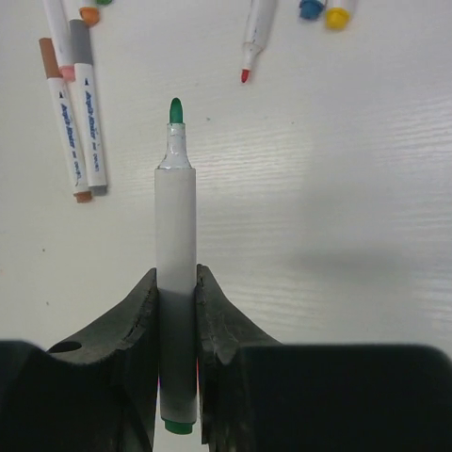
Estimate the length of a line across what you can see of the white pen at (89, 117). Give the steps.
Real size ≈ 12.1 cm
Opposite edges: (78, 20), (98, 194)
Size in pixels = √((98 - 78)² + (194 - 20)²) = 175 px
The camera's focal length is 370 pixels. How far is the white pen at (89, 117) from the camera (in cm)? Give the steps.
Distance = focal length · real size / size in pixels = 370 · 12.1 / 175 = 25.6 cm
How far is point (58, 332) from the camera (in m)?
0.303
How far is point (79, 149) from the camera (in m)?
0.273
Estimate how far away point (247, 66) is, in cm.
21.0
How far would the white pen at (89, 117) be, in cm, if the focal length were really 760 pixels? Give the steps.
Distance = focal length · real size / size in pixels = 760 · 12.1 / 175 = 52.5 cm
